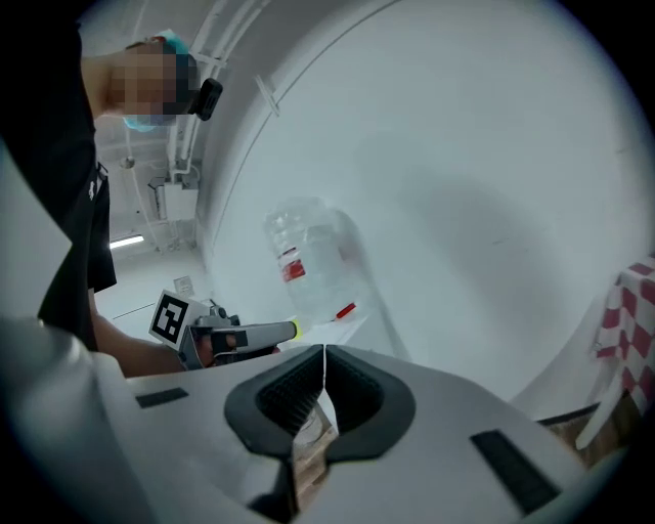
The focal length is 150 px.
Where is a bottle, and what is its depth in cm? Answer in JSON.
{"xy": [299, 228], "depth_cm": 51.0}
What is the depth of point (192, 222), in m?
2.62
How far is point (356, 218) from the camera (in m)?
0.58
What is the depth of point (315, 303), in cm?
52.7
